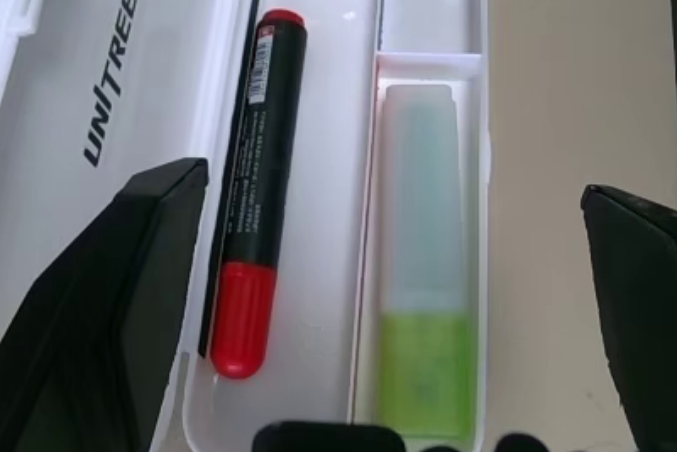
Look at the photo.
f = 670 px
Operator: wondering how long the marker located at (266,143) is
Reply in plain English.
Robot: About 5.0 inches.
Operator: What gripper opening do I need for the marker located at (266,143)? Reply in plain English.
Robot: 0.7 inches or so.
